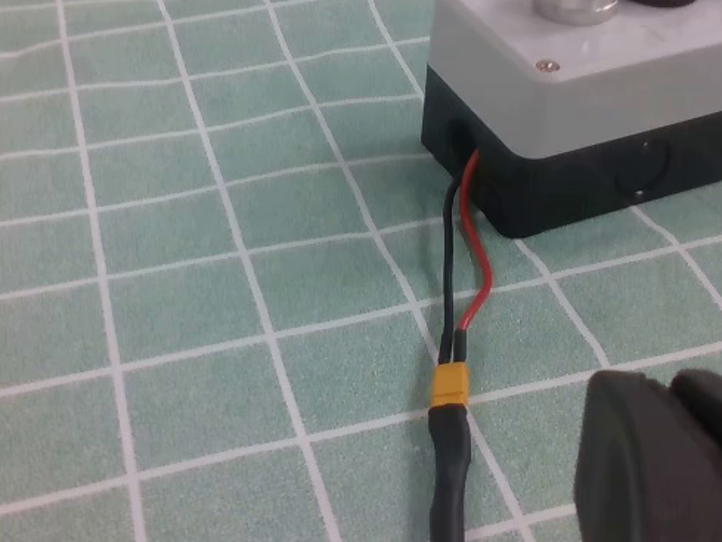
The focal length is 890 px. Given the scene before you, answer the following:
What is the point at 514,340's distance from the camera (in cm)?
28.3

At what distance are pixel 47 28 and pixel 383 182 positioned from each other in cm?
18.9

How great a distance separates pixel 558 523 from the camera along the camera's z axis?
0.238m

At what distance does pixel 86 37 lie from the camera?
40.6 centimetres

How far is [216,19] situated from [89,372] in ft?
0.706

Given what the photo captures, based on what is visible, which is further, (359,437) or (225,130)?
(225,130)

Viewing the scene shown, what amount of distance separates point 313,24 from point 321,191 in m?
0.122

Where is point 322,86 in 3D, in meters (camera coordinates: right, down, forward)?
(-0.016, -0.079, 0.382)

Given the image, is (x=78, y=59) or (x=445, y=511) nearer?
(x=445, y=511)

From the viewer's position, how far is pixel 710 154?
0.329 m

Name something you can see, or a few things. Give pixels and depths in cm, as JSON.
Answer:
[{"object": "box", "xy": [674, 52], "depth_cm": 28.8}]

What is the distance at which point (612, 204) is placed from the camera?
0.325 m

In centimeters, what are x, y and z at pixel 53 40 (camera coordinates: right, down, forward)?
(-14.1, -10.6, 40.3)

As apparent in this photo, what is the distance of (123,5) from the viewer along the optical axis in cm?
42.9

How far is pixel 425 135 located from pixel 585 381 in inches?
4.92

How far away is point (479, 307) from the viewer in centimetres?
28.9

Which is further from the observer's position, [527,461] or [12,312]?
[12,312]

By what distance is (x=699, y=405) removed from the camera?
10.7 cm
